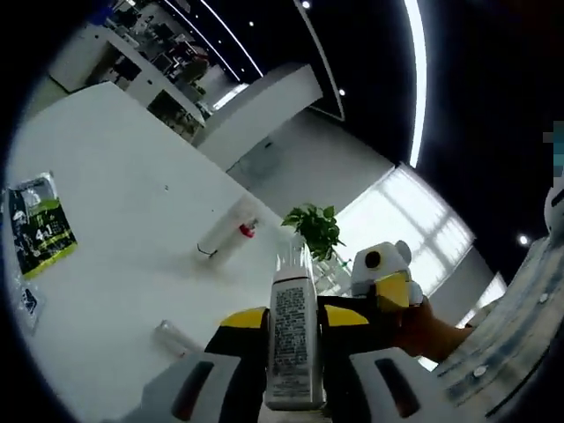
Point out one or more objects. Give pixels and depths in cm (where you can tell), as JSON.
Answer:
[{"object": "small bottle", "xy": [176, 337], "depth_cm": 17.2}, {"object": "green printed leaflet", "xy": [39, 231]}, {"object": "white bottle", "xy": [292, 339], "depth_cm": 8.2}, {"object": "striped sleeve", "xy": [503, 335]}, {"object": "white table", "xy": [107, 176]}, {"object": "potted green plant", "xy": [315, 227], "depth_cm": 106.2}]

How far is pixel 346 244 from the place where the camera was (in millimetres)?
2465

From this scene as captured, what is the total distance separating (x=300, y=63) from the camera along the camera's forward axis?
6.949ft

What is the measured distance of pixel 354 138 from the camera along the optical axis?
2.883 meters

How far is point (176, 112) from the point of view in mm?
2211

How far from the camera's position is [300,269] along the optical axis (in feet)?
0.384

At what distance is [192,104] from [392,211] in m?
3.437

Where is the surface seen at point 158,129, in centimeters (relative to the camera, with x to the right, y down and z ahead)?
(-58.4, -41.7, 59.1)

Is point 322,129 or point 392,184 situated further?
point 322,129

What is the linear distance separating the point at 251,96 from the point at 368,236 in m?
2.602

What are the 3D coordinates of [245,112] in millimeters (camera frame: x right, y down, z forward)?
(-636, -1580, 2262)

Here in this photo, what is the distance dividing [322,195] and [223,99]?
15.110 ft

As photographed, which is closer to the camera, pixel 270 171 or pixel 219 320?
pixel 219 320

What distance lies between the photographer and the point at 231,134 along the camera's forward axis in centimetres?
243.5

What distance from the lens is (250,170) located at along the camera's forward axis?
3.407 meters

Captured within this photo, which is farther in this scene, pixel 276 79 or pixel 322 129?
pixel 322 129

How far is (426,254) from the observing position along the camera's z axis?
200.1cm

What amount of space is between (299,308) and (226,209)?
69.8 centimetres
